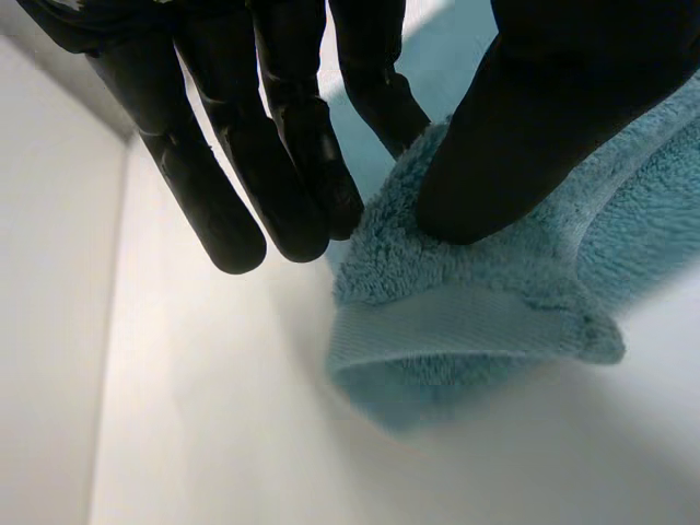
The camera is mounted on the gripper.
Depth check: which is nearer the camera, point (x=154, y=338) or point (x=571, y=504)? Answer: Point (x=571, y=504)
Find which of point (x=89, y=186) and point (x=590, y=473) lies farther from the camera. Answer: Point (x=89, y=186)
Where along the depth axis is point (x=42, y=223), counting from the camera? In cm, please. Answer: Around 38.8 cm
Say the depth of point (x=70, y=213). In cm, please. Answer: Around 42.8 cm
How far off is point (x=114, y=123) from whoever took this picture? In cm, please. Answer: Around 63.4 cm
Point (x=89, y=186) from point (x=114, y=123), distance? In cm, please. Answer: Around 20.0 cm
Measure point (x=42, y=223) to point (x=590, y=473), straight line. In cm, please. Answer: Around 45.1 cm
